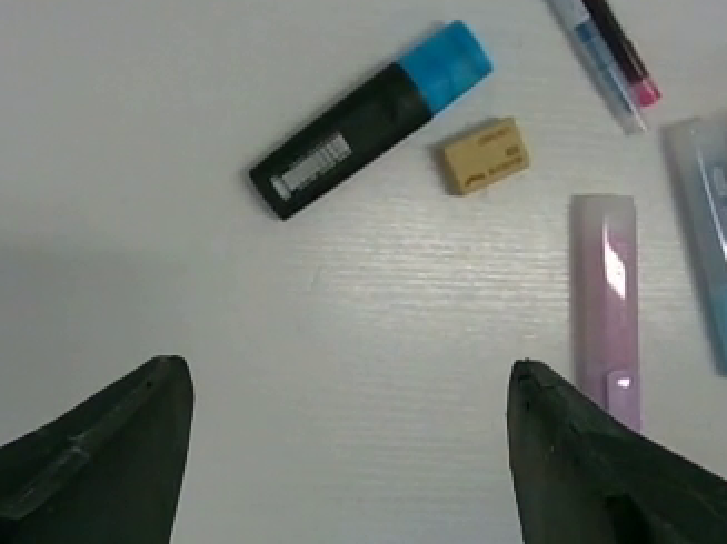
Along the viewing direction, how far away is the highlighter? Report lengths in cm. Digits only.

33.8

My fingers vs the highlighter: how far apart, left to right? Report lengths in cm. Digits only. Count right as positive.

+0.2

